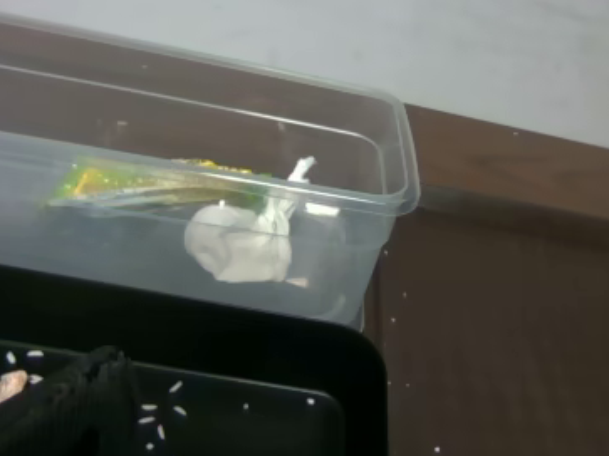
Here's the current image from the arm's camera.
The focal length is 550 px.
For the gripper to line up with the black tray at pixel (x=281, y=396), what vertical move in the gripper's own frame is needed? 14.4 cm down
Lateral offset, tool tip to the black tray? 4.7 cm to the left
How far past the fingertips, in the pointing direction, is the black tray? around 12.5 cm
